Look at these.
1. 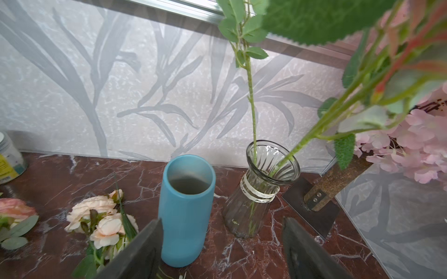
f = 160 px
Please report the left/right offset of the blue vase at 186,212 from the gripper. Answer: Left by 4.7 centimeters
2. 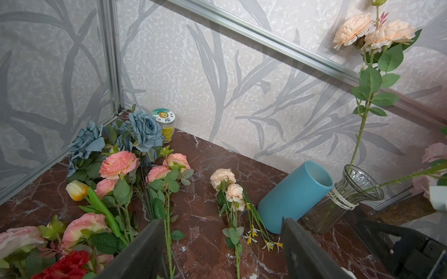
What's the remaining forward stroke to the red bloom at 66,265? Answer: 5.7 centimeters
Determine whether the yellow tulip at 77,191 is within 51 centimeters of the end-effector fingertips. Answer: Yes
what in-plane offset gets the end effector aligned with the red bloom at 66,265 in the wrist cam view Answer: Left by 21.9 centimeters, down by 15.9 centimeters
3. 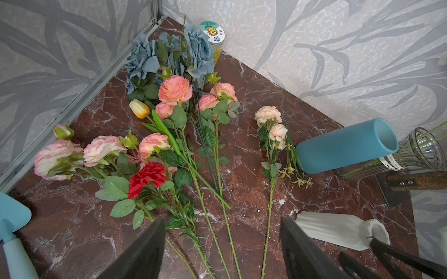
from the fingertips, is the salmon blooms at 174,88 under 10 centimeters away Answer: No
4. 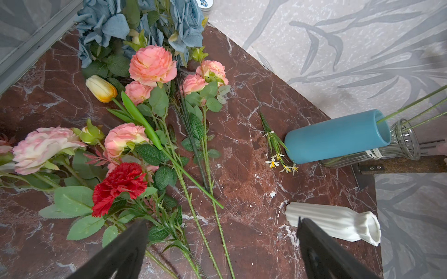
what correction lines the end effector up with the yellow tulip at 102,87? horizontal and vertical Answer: Left by 20.1 centimeters, up by 4.2 centimeters
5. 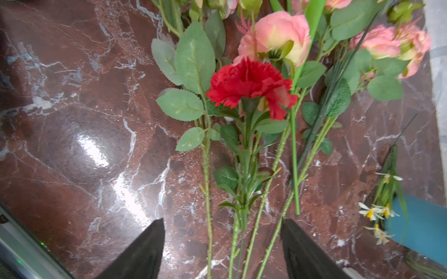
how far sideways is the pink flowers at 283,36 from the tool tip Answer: Right by 5.9 centimeters
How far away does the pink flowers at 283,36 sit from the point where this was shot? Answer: 15.1 centimeters
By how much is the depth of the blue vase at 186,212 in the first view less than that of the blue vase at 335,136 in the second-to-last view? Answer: 15.4 centimeters
